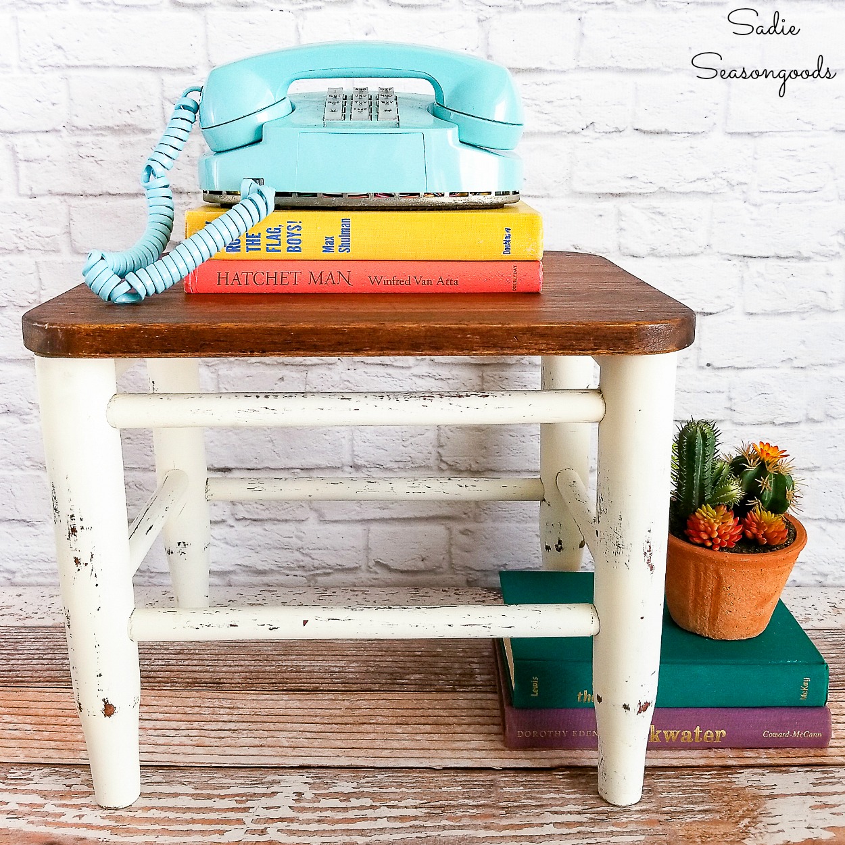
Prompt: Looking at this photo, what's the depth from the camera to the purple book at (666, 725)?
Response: 89.4 centimetres

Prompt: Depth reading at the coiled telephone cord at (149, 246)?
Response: 81.8 centimetres

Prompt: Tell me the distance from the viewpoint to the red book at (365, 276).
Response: 80.5 centimetres

